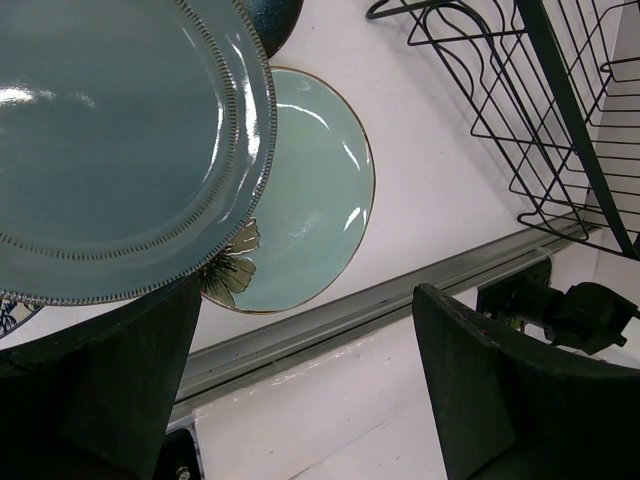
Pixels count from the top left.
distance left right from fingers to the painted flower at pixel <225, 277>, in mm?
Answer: Left by 72 millimetres
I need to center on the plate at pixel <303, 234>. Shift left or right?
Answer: Left
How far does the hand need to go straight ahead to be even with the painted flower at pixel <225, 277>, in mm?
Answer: 100 millimetres
